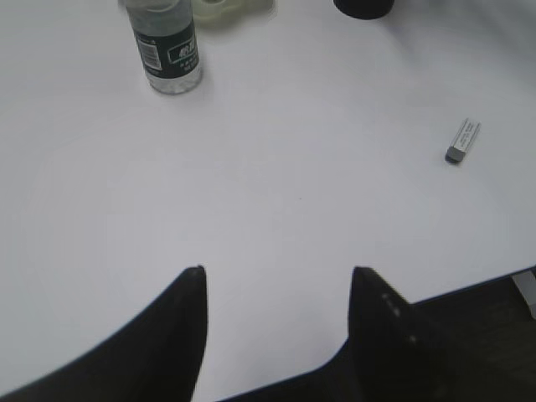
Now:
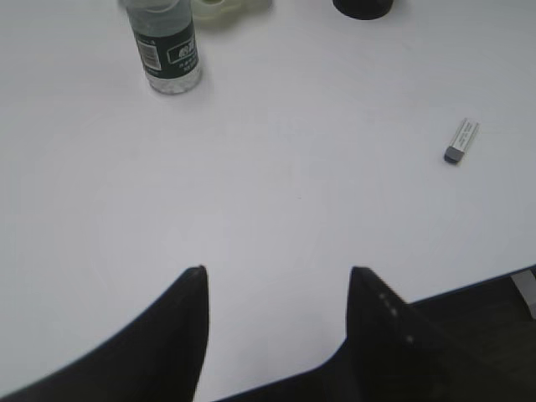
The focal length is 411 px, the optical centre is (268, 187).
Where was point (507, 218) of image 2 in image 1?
[509, 218]
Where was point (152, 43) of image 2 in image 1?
[153, 42]
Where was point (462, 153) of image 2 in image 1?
[464, 153]
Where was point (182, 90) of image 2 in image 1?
[183, 90]
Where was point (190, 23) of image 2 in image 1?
[191, 22]
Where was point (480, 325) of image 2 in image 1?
[480, 325]
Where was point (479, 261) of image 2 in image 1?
[480, 262]
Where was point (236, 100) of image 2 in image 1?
[237, 99]
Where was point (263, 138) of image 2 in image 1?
[264, 138]
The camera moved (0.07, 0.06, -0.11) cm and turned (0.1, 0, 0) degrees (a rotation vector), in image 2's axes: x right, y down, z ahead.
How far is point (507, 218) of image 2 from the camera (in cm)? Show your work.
Same point in image 1: (509, 218)
Lens distortion: small
Corrected for the turn = (509, 218) rotated by (-0.1, 0, 0) degrees = (509, 219)
Shift in x = 509 - 507 = 2 px, too small to triangulate
Depth by eye ≈ 37.6 cm
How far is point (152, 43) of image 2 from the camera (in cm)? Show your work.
Same point in image 1: (153, 42)
Lens distortion: small
Corrected for the turn = (153, 42) rotated by (-0.1, 0, 0) degrees = (153, 43)
Shift in x = 153 - 152 = 1 px, too small to triangulate
Depth by eye ≈ 37.9 cm
